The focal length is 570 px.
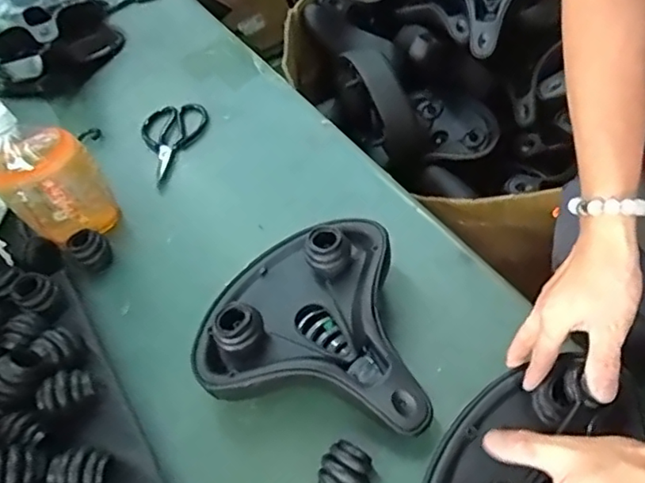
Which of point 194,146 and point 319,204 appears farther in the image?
point 194,146

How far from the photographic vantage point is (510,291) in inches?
25.05

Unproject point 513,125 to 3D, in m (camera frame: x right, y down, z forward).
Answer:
(0.369, -0.225, 1.068)

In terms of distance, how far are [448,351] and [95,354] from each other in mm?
395

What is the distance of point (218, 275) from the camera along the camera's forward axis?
750mm

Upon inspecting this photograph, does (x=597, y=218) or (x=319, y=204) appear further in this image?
(x=319, y=204)

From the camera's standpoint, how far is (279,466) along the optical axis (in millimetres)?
579

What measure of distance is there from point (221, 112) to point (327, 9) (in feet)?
1.232

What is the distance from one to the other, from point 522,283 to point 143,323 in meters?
0.537

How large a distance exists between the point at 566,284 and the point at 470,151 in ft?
2.031

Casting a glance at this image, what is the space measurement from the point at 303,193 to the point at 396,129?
28.5 cm

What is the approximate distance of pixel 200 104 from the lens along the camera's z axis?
0.965 meters

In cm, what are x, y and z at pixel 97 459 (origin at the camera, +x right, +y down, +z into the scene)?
(-20.8, 20.4, 56.9)

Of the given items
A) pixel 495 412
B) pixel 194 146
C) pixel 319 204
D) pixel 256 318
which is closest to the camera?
pixel 495 412

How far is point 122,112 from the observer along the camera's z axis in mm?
972

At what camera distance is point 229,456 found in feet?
1.960

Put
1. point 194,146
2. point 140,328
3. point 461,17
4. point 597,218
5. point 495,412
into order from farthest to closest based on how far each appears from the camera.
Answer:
point 461,17 > point 194,146 > point 140,328 > point 495,412 > point 597,218

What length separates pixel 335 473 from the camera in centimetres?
52.4

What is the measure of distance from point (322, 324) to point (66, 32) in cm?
76.5

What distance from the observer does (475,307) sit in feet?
2.084

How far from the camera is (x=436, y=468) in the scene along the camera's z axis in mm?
485

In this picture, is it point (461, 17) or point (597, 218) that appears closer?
point (597, 218)

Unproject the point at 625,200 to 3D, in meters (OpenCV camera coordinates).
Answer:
(0.227, -0.031, 0.407)
